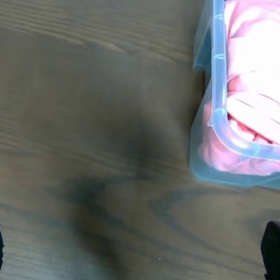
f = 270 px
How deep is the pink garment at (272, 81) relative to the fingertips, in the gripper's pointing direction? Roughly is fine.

17 centimeters

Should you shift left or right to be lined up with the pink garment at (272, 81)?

right

